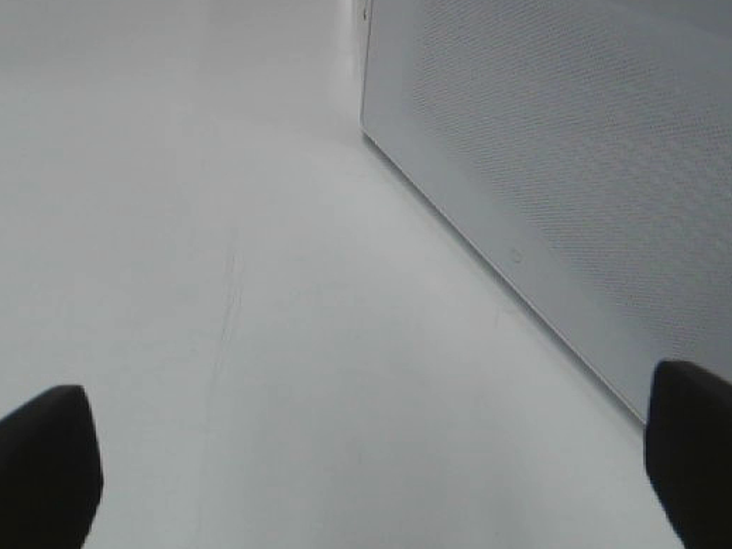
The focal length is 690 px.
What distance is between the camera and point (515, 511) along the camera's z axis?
1.230ft

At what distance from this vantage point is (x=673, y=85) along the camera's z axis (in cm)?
30.1

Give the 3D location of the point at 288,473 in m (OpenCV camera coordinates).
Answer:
(-0.042, 0.107, 0.380)

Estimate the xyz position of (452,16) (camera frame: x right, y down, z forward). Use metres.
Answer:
(0.051, -0.152, 0.405)

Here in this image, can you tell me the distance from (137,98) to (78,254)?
0.168 metres

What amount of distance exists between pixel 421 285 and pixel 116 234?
209 millimetres

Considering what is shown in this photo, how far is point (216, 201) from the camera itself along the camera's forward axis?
0.502 meters

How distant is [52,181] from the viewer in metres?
0.504

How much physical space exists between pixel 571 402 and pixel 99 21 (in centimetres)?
52.0

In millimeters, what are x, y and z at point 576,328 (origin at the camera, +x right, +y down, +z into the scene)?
(129, 33, 427)

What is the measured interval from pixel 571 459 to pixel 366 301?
0.156 m

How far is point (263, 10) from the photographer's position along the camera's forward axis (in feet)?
2.172

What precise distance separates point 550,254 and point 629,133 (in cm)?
10.3

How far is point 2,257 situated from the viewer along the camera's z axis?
458mm

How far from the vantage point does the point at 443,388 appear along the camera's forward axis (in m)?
0.418

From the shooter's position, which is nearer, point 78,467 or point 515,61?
point 78,467

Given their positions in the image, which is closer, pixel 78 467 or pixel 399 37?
pixel 78 467

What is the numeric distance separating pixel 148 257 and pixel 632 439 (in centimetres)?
32.3

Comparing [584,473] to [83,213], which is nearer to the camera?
[584,473]

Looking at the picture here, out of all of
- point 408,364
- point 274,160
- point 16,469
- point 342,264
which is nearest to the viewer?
point 16,469

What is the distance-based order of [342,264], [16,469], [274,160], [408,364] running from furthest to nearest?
[274,160] → [342,264] → [408,364] → [16,469]

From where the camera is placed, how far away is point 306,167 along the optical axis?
1.742 feet

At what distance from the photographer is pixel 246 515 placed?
1.196 feet
